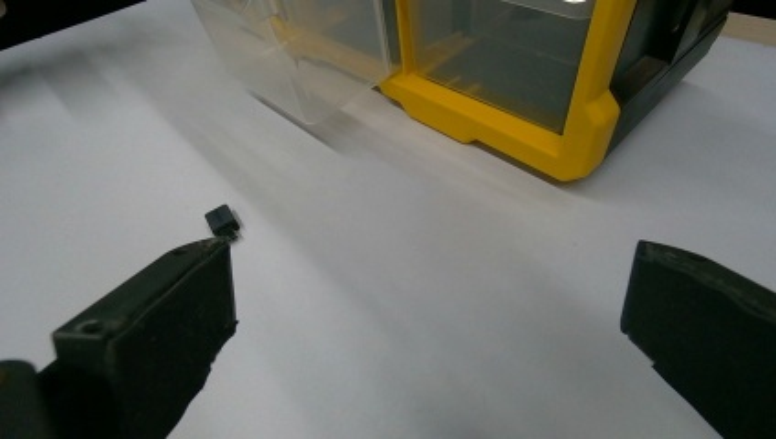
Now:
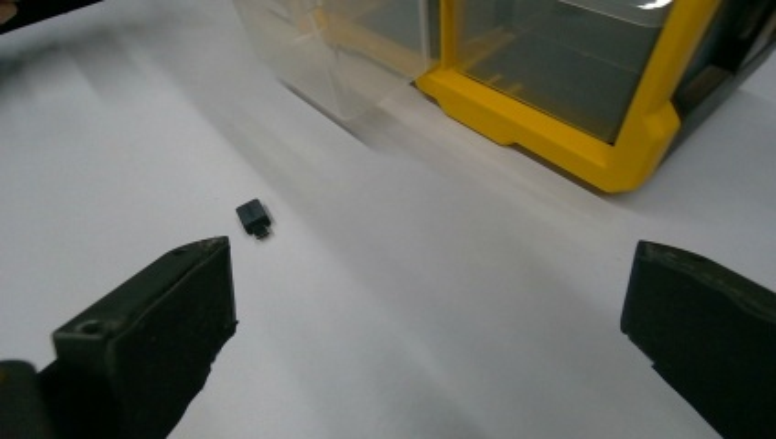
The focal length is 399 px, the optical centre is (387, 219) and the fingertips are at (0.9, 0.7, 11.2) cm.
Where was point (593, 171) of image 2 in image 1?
[547, 161]
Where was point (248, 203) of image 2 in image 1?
[217, 208]
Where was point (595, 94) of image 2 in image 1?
[543, 87]
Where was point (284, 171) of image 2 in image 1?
[253, 177]
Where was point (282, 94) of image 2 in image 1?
[251, 103]
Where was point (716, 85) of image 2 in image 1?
[654, 74]
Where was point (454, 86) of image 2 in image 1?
[416, 89]
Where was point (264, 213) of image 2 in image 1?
[233, 217]
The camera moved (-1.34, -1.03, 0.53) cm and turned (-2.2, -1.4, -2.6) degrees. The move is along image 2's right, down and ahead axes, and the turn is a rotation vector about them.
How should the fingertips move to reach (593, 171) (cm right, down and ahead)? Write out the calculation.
Match in image 1: (547, 161)
Lens distortion: small
Without the rotation = (547, 161) rotated by (2.2, 1.4, 2.6) degrees = (562, 152)
Disparity in x = 562 - 593 = -31 px
Pixels from centre = 562 - 387 = 175 px
Depth = (focal length × move right - pixels from centre × move ahead) / disparity = (399 × (-1.34) - 175 × 0.53) / (-31) = (-534.66 - 92.75) / (-31) = -627.41 / (-31) = 20.2 cm
Right of the camera = (x - centre x) × depth / focal length = (593 - 387) × 20.2 / 399 = 10.4 cm
Down from the camera = (y - centre y) × depth / focal length = (171 - 219) × 20.2 / 399 = -2.4 cm
From the fingertips = (right, down, depth) - fingertips = (10.4, -2.4, 20.2) - (0.9, 0.7, 11.2) = (9.5, -3.1, 9.0) cm
Between the fingers? no
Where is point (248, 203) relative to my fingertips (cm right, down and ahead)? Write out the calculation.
Match in image 1: (217, 208)
Lens distortion: small
Without the rotation = (217, 208) rotated by (2.2, 1.4, 2.6) degrees = (229, 185)
Disparity in x = 229 - 248 = -19 px
Pixels from centre = 229 - 387 = -158 px
Depth = (focal length × move right - pixels from centre × move ahead) / disparity = (399 × (-1.34) - (-158) × 0.53) / (-19) = (-534.66 - (-83.74)) / (-19) = -450.92 / (-19) = 23.7 cm
Right of the camera = (x - centre x) × depth / focal length = (248 - 387) × 23.7 / 399 = -8.3 cm
Down from the camera = (y - centre y) × depth / focal length = (203 - 219) × 23.7 / 399 = -1.0 cm
From the fingertips = (right, down, depth) - fingertips = (-8.3, -1.0, 23.7) - (0.9, 0.7, 11.2) = (-9.2, -1.7, 12.5) cm
Between the fingers? no
